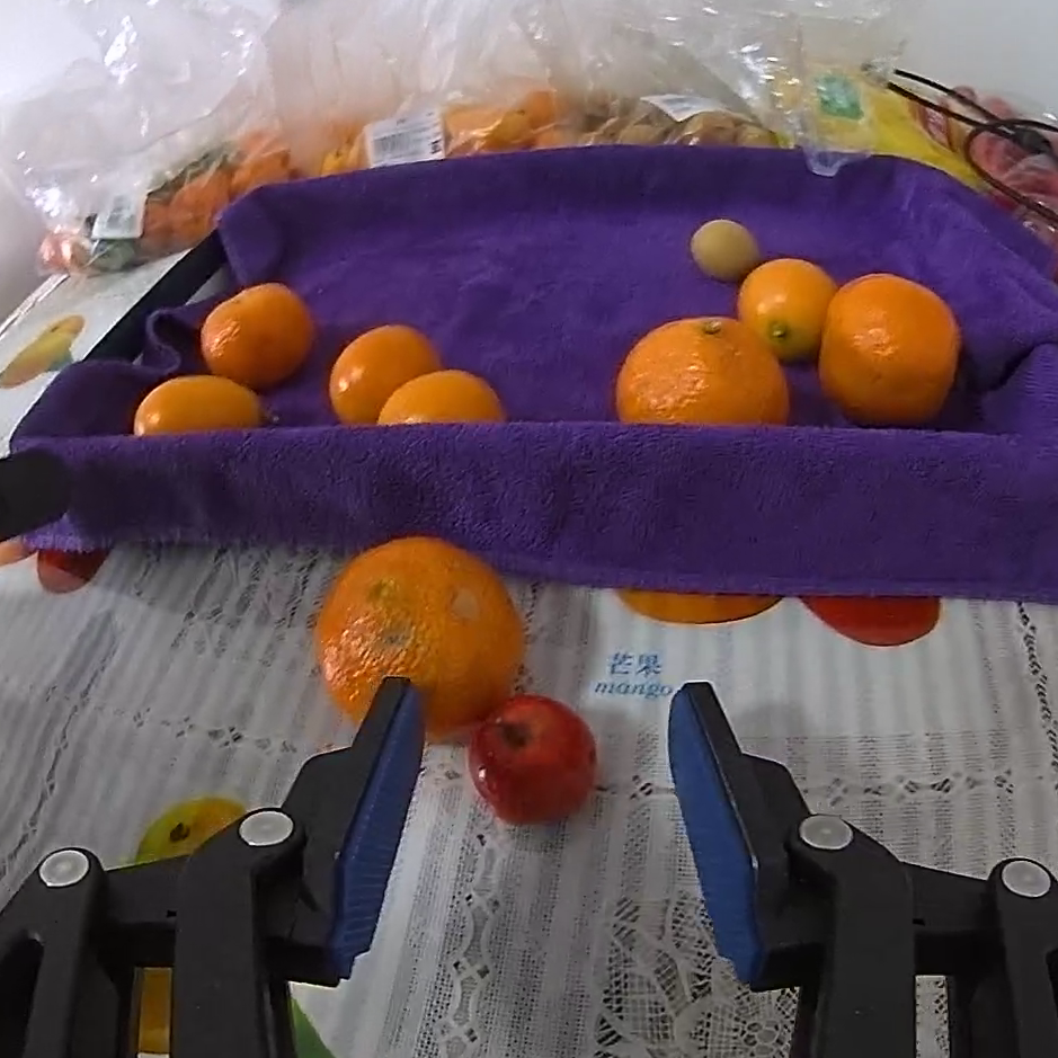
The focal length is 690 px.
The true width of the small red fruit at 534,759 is 0.9 inches.
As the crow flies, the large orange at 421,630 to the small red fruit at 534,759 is 1.2 inches.
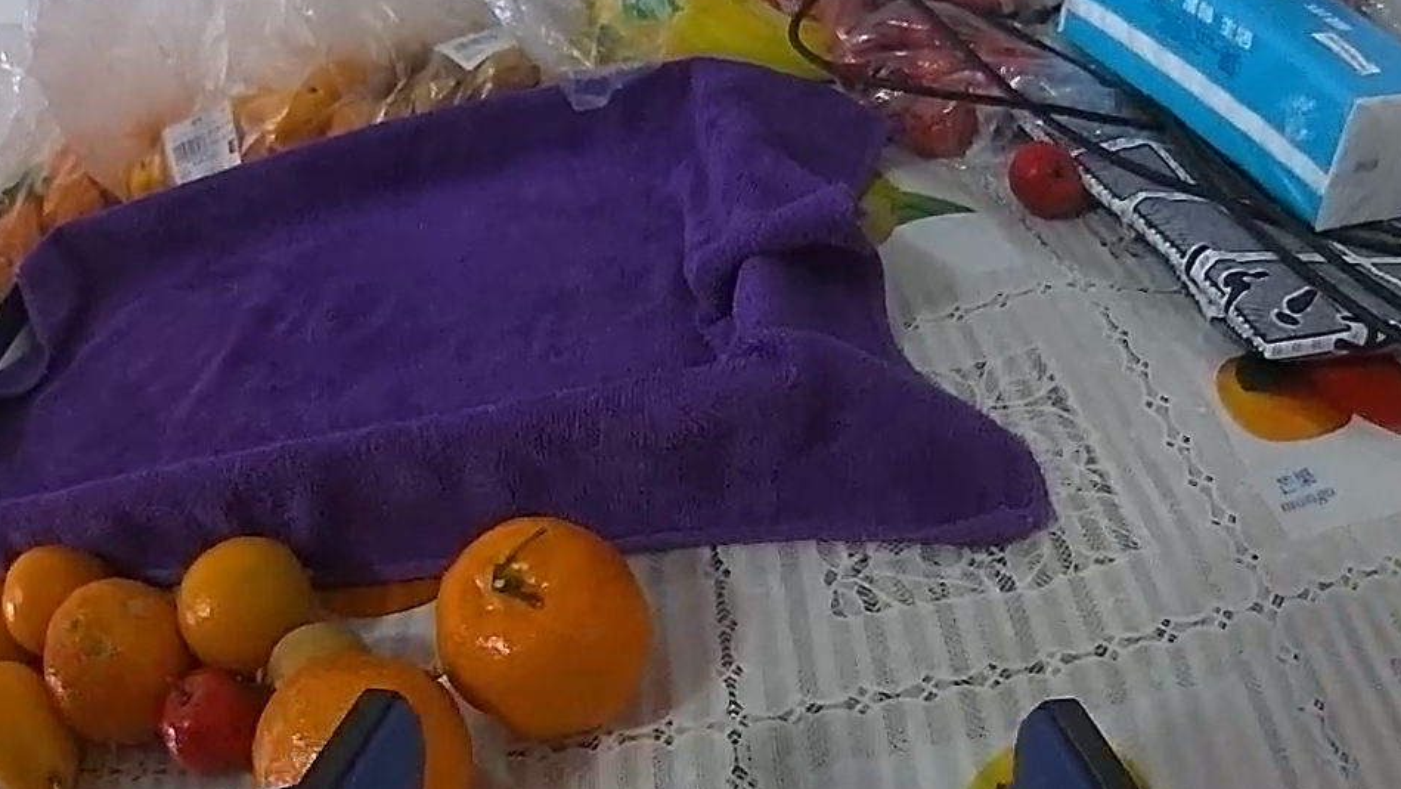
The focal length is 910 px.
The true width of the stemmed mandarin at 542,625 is 1.7 inches.
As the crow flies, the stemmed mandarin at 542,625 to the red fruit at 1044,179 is 9.0 inches.
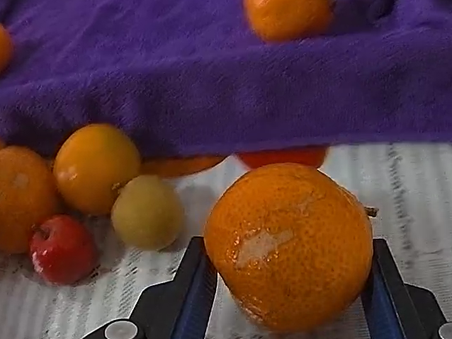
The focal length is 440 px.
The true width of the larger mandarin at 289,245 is 1.5 inches.
